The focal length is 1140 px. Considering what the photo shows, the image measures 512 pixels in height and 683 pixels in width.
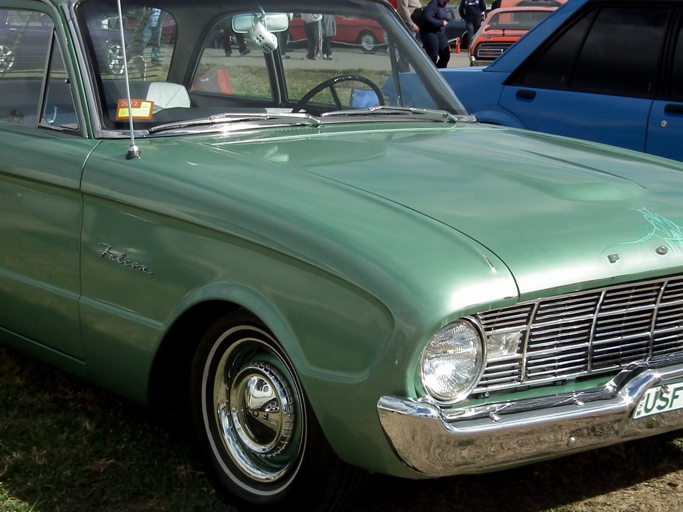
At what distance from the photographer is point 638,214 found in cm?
322

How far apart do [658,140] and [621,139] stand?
0.21 metres

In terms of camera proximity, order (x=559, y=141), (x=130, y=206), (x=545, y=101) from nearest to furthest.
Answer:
(x=130, y=206) < (x=559, y=141) < (x=545, y=101)

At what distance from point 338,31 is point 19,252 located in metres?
1.51

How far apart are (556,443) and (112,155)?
5.36 feet

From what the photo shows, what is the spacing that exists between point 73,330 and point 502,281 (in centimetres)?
159

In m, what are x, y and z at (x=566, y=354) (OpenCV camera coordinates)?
(0.59, 0.26, 3.02)

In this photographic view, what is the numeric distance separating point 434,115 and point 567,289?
1.68 m

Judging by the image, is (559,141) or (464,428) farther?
(559,141)

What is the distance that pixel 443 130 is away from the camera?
13.8ft

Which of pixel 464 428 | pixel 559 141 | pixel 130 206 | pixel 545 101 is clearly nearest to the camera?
pixel 464 428

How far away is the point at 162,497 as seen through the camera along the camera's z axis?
3.50m

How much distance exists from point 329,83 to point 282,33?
0.92ft

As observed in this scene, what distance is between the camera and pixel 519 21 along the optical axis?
1915 centimetres

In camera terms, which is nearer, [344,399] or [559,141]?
[344,399]

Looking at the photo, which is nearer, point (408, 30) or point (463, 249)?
point (463, 249)

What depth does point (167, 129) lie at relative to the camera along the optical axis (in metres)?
3.72

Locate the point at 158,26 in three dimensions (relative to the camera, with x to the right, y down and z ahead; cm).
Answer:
(-64, -80, 397)

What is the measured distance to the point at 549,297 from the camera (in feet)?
9.38

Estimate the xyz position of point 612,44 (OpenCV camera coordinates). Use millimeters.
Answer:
(1531, -1196, 6548)

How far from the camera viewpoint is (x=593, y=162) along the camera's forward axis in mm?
3849

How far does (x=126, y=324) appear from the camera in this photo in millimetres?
3476

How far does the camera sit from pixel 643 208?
10.8ft
